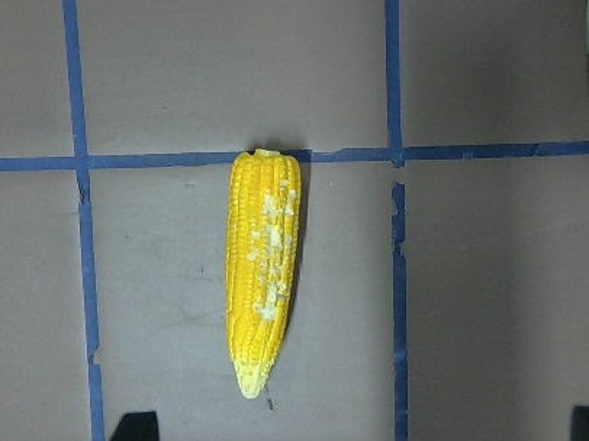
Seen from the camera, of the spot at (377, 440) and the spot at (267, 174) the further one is the spot at (377, 440).
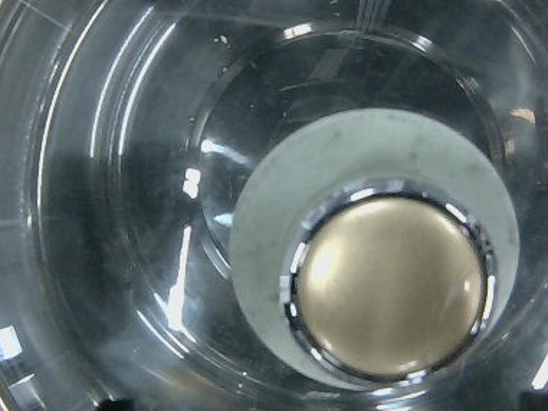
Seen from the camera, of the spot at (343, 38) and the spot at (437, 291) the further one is the spot at (343, 38).
